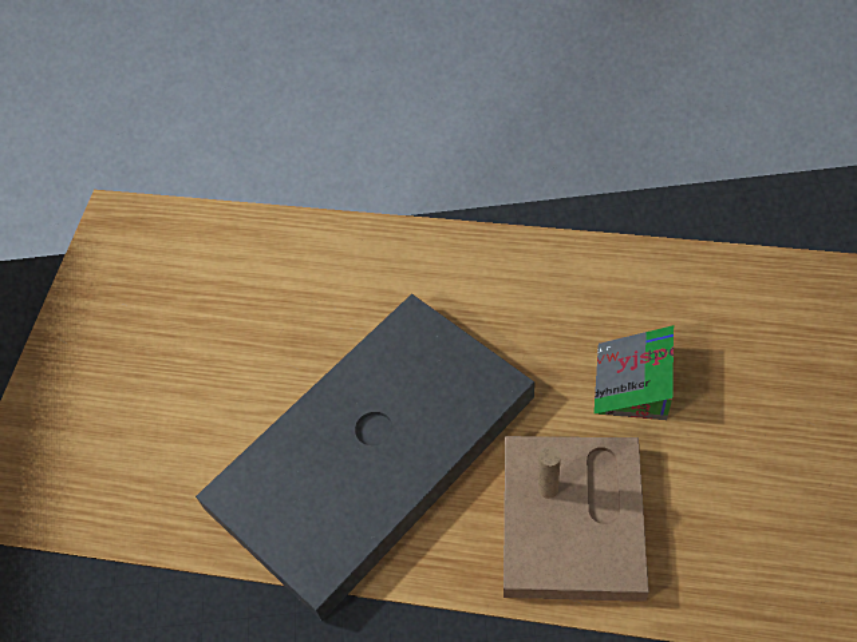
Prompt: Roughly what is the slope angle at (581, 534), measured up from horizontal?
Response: roughly 0°

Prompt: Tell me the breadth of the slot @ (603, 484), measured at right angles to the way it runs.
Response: roughly 0.8 inches

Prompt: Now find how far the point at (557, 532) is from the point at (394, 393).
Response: roughly 5.6 inches

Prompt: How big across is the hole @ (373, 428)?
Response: roughly 1.0 inches

